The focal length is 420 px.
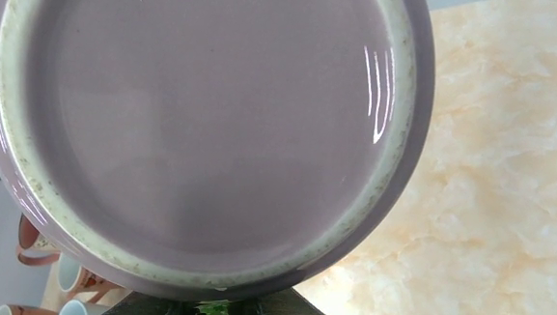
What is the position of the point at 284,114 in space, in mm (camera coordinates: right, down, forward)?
(1, -7, 75)

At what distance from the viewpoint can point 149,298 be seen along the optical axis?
0.085 meters

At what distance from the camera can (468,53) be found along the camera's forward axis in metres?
0.376

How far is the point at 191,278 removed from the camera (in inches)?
2.99

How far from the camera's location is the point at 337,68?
0.245 feet

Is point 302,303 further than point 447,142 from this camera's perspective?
No

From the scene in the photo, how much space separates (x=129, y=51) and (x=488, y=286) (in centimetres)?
32.1

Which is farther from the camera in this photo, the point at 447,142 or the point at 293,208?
the point at 447,142

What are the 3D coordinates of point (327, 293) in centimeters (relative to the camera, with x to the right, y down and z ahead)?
(4.5, 12.6, 38.5)

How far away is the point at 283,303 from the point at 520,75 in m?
0.332

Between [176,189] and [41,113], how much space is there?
0.027m

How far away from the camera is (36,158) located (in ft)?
0.227

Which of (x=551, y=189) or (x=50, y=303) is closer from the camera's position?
(x=551, y=189)

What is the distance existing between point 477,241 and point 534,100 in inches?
4.43

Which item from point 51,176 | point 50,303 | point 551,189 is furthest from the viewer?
point 50,303

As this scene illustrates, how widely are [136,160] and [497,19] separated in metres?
0.378

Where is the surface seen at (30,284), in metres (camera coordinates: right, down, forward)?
(-0.478, 0.244, 0.740)

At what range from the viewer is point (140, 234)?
7.4 centimetres

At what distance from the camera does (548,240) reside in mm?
302

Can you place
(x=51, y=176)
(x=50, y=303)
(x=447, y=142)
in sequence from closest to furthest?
1. (x=51, y=176)
2. (x=447, y=142)
3. (x=50, y=303)

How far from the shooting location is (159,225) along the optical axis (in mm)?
74

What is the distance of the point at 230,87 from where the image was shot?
7.3 cm
